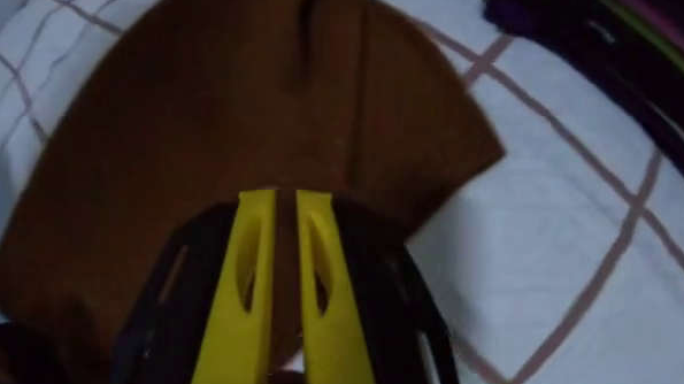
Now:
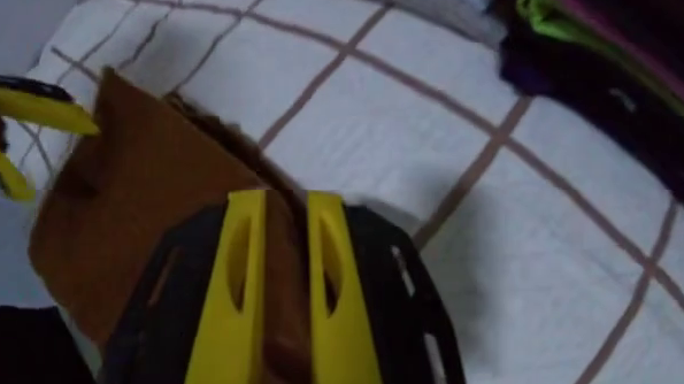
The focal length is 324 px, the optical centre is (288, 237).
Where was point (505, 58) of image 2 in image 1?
out of view
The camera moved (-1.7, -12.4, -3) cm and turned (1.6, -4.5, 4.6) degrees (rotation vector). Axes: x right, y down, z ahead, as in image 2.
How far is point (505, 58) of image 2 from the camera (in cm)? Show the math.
Same point in image 1: out of view, so can't triangulate
Estimated depth ~ 38.6 cm
